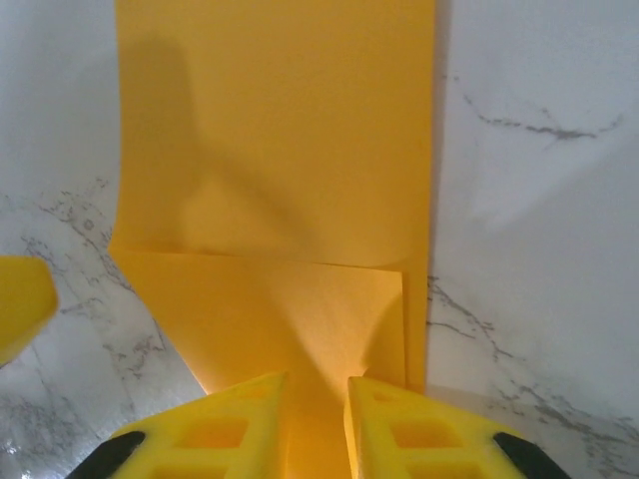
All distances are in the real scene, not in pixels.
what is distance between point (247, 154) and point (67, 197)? 8.4 centimetres
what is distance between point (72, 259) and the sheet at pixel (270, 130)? 9.9 centimetres
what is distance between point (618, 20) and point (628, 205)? 3.0 centimetres
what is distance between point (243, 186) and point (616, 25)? 8.1 centimetres
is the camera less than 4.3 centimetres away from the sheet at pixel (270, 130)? no
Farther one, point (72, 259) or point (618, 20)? point (72, 259)
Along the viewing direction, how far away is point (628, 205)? 6.5 centimetres
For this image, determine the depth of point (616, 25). 6.3 centimetres
